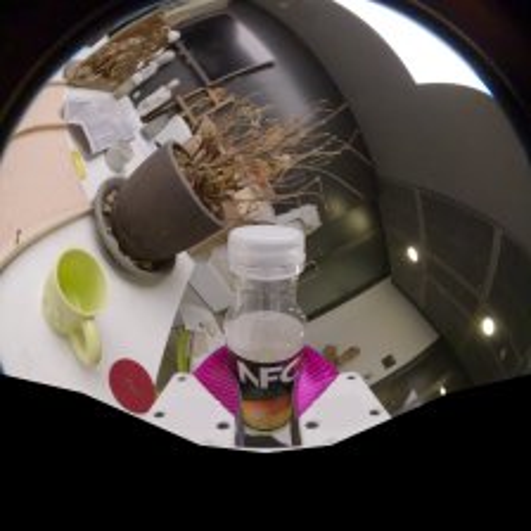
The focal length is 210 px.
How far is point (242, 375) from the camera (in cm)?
9.9
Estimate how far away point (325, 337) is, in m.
3.48
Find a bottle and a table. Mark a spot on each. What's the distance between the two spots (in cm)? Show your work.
Bottle: at (266, 321), depth ~ 9.2 cm
Table: at (152, 318), depth ~ 35.7 cm
Offset across the image ~ 24.1 cm
Depth offset = 35.7 - 9.2 = 26.5 cm
Total distance = sqrt(offset across the image**2 + depth offset**2) = sqrt(24.1**2 + 26.5**2) = 35.8 cm
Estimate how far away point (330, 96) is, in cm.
185.0
